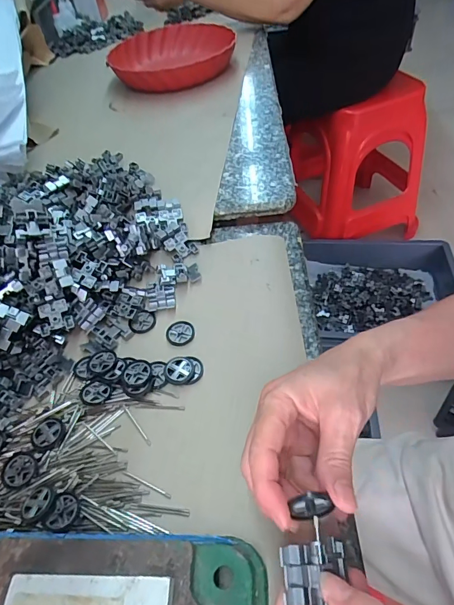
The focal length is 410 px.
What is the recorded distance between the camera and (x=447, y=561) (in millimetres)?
376

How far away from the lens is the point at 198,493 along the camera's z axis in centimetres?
30.5

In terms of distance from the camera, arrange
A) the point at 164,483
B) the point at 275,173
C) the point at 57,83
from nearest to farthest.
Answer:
the point at 164,483, the point at 275,173, the point at 57,83

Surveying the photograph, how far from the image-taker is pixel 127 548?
0.817 feet

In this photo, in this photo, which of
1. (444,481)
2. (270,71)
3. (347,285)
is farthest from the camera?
(347,285)

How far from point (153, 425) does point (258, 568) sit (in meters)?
0.135

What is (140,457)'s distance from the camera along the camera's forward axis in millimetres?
327

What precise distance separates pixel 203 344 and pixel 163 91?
546 mm

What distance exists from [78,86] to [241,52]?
1.225ft

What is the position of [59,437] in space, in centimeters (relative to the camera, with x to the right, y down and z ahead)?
(-13.8, 11.1, 33.4)

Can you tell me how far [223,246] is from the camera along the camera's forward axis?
47.3 cm

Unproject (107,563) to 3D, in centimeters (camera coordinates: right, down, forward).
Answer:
(-7.2, 15.7, 24.4)

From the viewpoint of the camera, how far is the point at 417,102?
111.2cm

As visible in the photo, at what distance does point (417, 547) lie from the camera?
41.9 centimetres

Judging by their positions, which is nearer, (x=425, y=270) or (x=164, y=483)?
(x=164, y=483)

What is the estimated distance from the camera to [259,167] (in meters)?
0.539

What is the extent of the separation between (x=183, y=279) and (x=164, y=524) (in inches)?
9.27

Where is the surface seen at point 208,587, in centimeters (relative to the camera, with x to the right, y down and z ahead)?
(-1.1, 17.0, 24.2)

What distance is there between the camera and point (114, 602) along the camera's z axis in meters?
0.222

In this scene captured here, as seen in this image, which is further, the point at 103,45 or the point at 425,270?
the point at 425,270

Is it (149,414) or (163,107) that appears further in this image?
(163,107)

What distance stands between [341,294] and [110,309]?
3.129 feet

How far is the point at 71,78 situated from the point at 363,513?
39.46 inches
